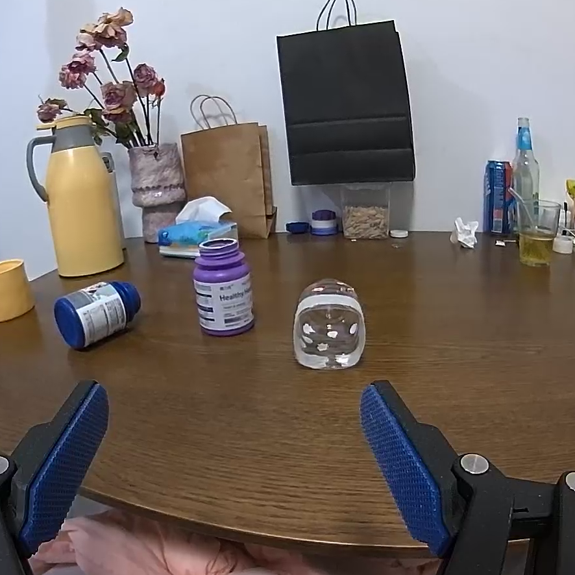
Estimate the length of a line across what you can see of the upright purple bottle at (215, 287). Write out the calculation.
Real size ≈ 6.2 cm
Edges: (194, 290), (251, 283)
Size in the image = √((251 - 194)² + (290 - 283)²) = 57 px
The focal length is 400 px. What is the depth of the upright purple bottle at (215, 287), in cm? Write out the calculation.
Depth = focal length · real size / size in the image = 400 · 6.2 / 57 = 43.5 cm
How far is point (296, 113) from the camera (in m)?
0.75
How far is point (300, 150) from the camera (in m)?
0.77
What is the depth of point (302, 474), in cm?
23.1
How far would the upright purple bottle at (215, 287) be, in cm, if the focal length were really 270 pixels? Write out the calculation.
Depth = focal length · real size / size in the image = 270 · 6.2 / 57 = 29.4 cm
